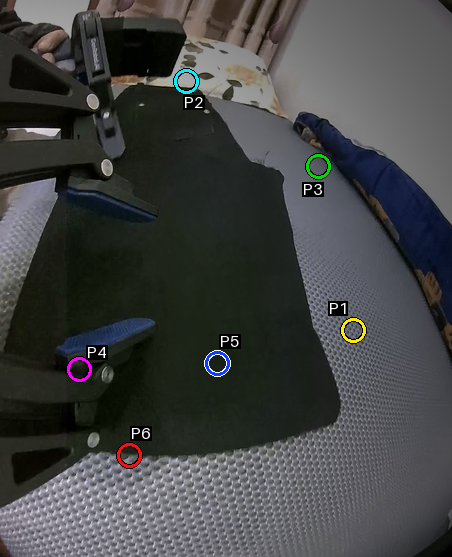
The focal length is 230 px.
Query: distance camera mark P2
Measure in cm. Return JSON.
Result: {"value_cm": 51.5}
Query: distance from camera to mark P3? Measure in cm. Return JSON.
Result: {"value_cm": 43.0}
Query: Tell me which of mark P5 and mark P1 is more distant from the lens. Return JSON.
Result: {"value": "mark P1"}
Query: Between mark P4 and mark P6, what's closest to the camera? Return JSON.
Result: {"value": "mark P4"}
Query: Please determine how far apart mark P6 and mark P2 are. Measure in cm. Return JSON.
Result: {"value_cm": 81.4}
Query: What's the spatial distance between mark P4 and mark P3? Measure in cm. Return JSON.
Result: {"value_cm": 51.8}
